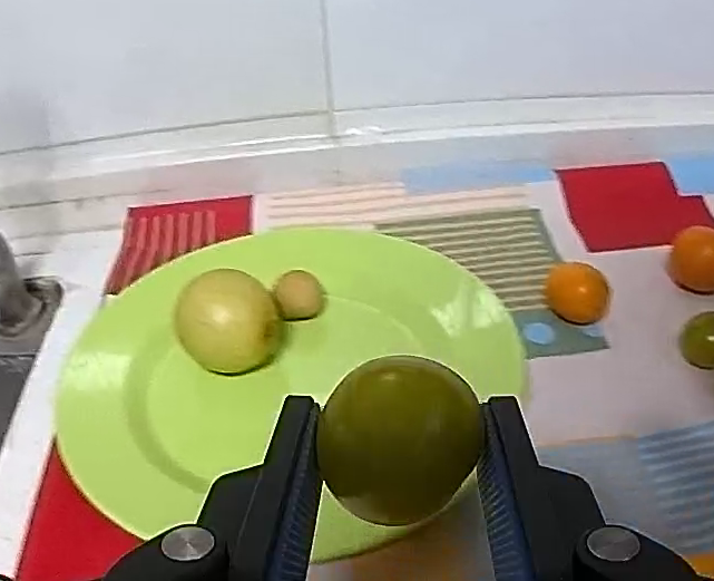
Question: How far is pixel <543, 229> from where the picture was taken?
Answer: 42.1cm

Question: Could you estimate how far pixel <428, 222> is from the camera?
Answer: 42.9cm

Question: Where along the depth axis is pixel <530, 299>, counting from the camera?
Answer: 36.8cm

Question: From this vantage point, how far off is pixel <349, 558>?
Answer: 24.9cm

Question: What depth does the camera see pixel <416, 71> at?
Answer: 43.6cm

